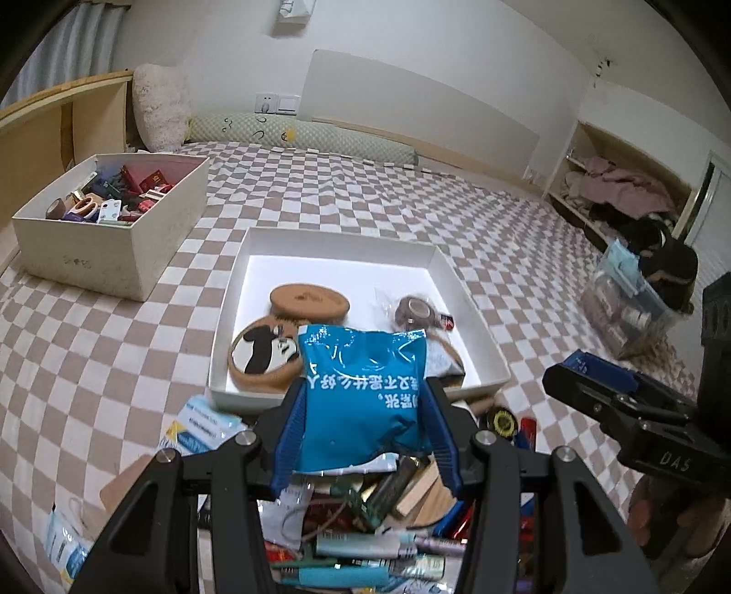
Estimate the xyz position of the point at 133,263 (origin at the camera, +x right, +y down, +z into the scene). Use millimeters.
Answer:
(-270, -59, 245)

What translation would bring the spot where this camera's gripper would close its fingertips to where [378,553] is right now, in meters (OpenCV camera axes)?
(0.012, 0.145, 0.022)

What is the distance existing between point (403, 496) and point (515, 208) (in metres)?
1.16

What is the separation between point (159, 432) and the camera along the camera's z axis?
0.19 m

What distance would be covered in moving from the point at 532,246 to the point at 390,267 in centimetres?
57.0

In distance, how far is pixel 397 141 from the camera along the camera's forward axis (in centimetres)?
102.7

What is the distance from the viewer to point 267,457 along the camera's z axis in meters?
0.07

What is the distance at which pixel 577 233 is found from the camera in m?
1.03

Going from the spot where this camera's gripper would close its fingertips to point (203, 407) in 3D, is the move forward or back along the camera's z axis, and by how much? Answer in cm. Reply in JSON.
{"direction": "forward", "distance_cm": 8.3}

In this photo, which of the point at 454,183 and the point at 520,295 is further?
the point at 454,183

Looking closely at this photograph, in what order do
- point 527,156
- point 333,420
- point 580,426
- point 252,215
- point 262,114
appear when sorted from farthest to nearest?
1. point 527,156
2. point 262,114
3. point 252,215
4. point 580,426
5. point 333,420

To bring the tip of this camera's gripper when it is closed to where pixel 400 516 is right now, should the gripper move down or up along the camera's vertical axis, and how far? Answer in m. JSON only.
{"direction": "down", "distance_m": 0.139}

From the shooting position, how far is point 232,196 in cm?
51.8

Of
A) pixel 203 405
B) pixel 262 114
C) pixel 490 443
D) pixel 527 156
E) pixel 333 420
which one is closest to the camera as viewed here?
pixel 490 443

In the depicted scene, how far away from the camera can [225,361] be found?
0.26m

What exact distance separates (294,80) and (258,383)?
109.5cm

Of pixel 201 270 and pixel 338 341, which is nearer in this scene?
pixel 338 341

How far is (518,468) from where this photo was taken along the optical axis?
61 millimetres

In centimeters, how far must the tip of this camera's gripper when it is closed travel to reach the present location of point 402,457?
13.2

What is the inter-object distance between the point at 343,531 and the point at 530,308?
0.52 metres

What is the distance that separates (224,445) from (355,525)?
170 mm

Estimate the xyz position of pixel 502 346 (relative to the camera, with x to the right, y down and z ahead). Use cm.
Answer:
(21.8, 5.2, 39.8)

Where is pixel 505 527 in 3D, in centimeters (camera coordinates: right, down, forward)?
(3.2, 4.7, 4.2)

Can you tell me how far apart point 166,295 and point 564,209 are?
1.77 m

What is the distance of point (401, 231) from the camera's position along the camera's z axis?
0.57 metres

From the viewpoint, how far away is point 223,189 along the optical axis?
0.54 metres

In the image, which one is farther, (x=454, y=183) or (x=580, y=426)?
(x=454, y=183)
